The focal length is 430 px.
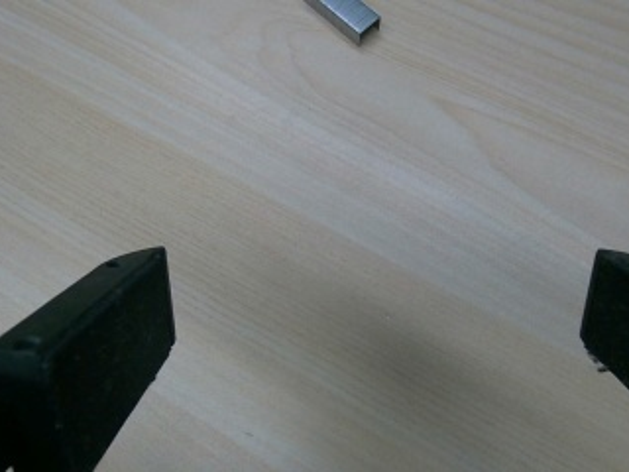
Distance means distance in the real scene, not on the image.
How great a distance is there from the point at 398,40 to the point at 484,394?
147 mm

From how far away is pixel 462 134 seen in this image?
16.9 centimetres

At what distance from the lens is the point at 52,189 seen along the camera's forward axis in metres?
0.178

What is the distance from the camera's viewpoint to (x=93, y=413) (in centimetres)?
6.7

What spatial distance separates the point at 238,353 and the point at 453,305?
7.9cm

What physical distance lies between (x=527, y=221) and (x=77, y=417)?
6.00 inches

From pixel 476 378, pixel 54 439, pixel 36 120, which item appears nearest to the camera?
pixel 54 439

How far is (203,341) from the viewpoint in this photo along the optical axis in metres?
0.157

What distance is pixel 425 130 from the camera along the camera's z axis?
0.171m

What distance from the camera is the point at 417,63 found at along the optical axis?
17.9 centimetres

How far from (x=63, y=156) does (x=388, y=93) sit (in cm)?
13.7

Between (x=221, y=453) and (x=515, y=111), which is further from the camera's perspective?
(x=515, y=111)

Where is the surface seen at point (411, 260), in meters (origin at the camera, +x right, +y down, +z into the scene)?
(0.036, 0.009, 0.158)

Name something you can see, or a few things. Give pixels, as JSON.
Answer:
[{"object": "staples", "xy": [344, 16]}]

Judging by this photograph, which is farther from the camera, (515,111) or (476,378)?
(515,111)

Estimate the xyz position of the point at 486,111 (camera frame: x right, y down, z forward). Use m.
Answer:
(0.071, -0.051, 0.171)

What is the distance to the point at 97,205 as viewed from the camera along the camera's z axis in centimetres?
17.4

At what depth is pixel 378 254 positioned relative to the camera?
160 mm
